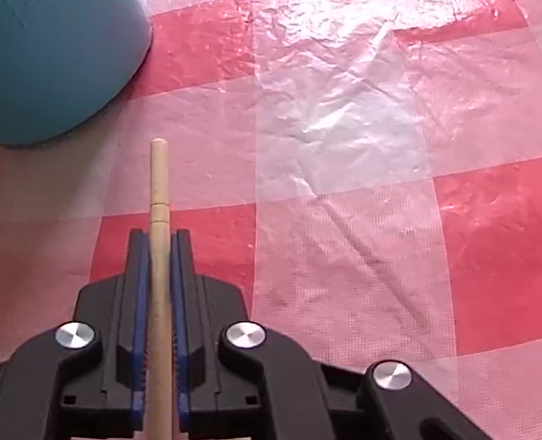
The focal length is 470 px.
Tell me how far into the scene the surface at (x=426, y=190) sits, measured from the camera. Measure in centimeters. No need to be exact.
14 cm
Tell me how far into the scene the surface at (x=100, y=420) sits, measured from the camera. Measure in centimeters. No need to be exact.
7 cm
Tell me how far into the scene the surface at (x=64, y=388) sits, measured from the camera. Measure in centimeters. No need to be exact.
7 cm
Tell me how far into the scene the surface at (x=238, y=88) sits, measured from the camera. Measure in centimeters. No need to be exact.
17 cm
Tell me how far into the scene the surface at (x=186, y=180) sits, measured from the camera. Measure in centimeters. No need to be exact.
16 cm
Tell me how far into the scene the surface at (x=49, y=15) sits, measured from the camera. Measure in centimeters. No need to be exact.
13 cm
